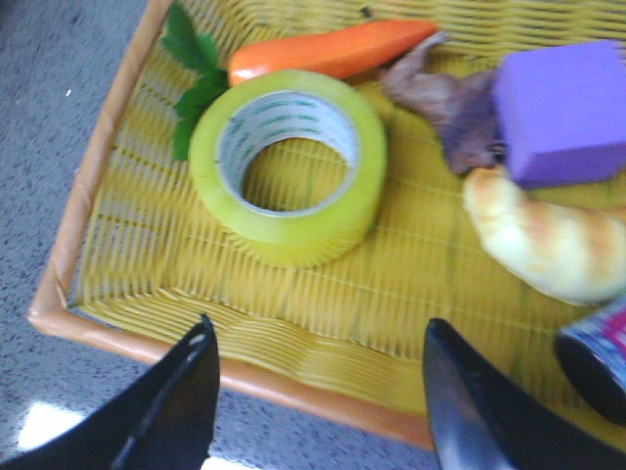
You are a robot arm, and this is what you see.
Okay, the spot at pixel (447, 308) versus the spot at pixel (8, 91): which one's closer to the camera?
=> The spot at pixel (447, 308)
Depth of the spot at pixel (603, 170) from the viewer?
=> Roughly 0.27m
Distance between the spot at pixel (549, 261) and the spot at pixel (397, 368) please
=> Roughly 0.10m
Which is the closer of the two, the spot at pixel (549, 261) or the spot at pixel (125, 419)?
=> The spot at pixel (125, 419)
What's the camera depth reading for the spot at pixel (1, 314)?
=> Roughly 0.31m
Depth of the spot at pixel (397, 368) from the viewer?
=> Roughly 0.25m
